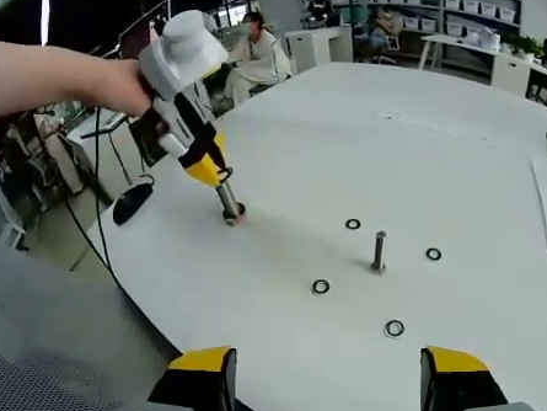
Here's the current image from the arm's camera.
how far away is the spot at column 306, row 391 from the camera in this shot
Roughly 18.9 cm.
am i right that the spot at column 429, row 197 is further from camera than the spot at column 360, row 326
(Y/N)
Y
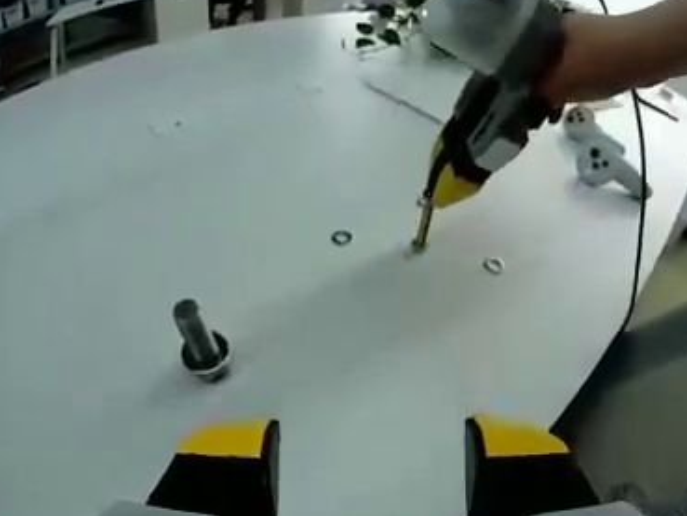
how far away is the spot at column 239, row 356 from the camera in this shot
Roughly 28.5 cm.
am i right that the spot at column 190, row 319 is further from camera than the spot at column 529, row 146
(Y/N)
N
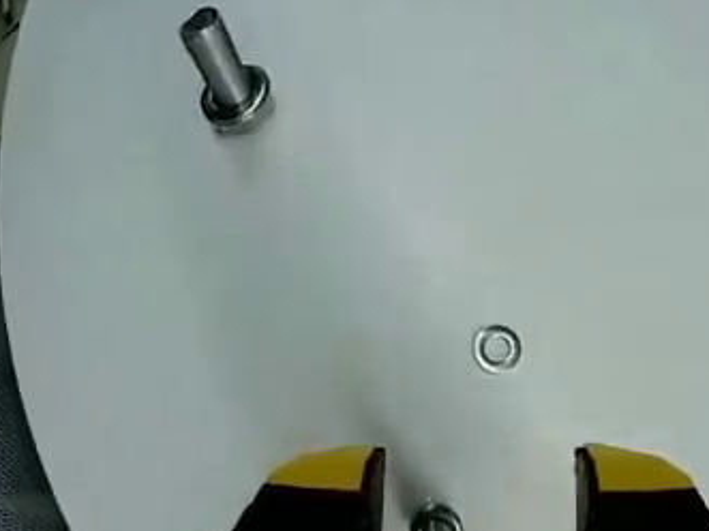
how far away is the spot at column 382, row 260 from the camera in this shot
Roughly 19.4 cm.
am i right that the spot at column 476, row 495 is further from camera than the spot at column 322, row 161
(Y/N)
N
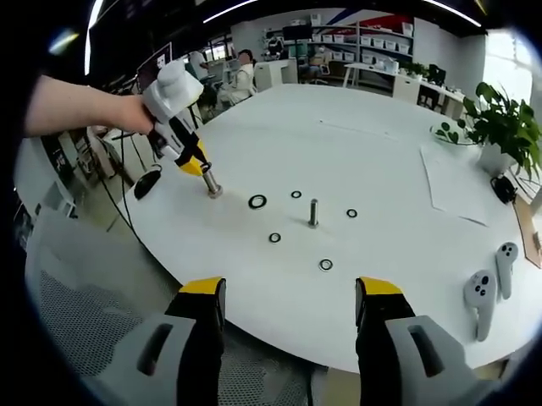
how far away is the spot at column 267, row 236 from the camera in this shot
Roughly 28.9 cm.
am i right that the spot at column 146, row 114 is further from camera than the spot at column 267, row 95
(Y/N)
N
